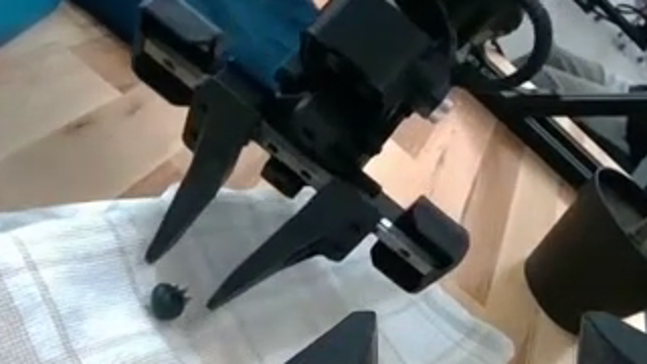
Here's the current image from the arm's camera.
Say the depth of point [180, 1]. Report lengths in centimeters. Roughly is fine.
around 31cm
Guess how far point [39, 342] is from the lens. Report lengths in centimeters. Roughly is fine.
around 24cm
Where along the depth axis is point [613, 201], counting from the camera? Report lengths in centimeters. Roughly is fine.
around 51cm
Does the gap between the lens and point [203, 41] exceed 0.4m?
nope
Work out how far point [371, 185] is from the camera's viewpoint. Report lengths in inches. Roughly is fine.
around 12in
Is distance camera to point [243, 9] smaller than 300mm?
nope
